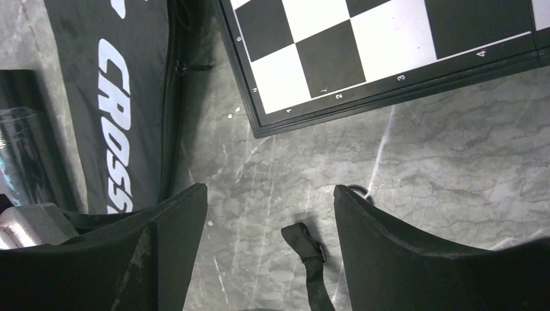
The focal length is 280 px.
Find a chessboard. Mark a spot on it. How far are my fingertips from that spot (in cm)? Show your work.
Where the fingertips would meet: pixel (269, 189), depth: about 14.9 cm
Chessboard: pixel (334, 58), depth: about 16.3 cm
Ahead = object depth - fingertip depth = 16.3 - 14.9 = 1.4 cm
Right of the fingertips: about 3.8 cm
Down from the fingertips: about -7.4 cm
Distance = sqrt(ahead^2 + right^2 + down^2) = sqrt(1.4^2 + 3.8^2 + (-7.4)^2) = 8.4 cm
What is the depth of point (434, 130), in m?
0.166
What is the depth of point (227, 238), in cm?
28.8
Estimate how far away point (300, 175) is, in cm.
22.2
